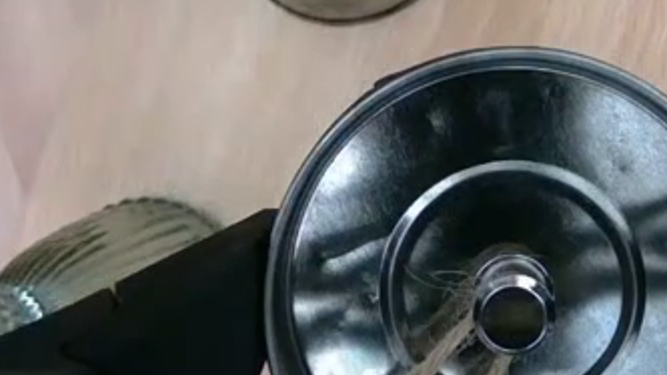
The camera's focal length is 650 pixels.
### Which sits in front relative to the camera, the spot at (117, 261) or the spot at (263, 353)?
the spot at (263, 353)

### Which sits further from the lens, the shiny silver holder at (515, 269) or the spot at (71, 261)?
the spot at (71, 261)

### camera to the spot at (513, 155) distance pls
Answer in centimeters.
about 9.3 cm

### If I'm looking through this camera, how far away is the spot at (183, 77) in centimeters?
about 23.0 cm

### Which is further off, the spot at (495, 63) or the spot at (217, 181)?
the spot at (217, 181)

